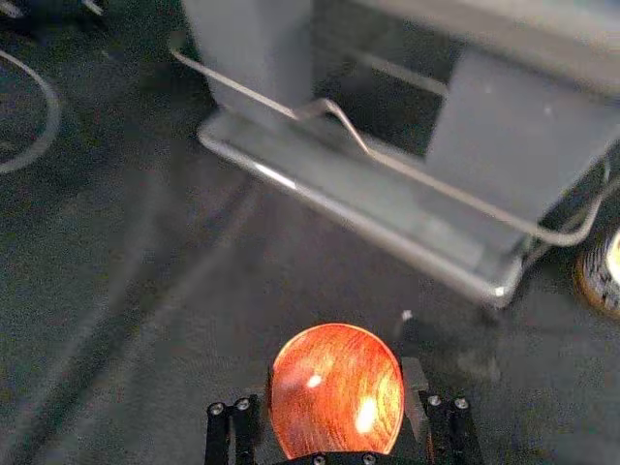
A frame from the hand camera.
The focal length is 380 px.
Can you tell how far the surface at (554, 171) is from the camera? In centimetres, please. 14.9
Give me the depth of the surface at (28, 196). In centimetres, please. 28.8
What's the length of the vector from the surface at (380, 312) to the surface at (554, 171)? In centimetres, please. 12.7
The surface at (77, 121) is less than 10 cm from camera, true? Nope.
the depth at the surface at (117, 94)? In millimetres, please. 336
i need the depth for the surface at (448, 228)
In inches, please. 9.8
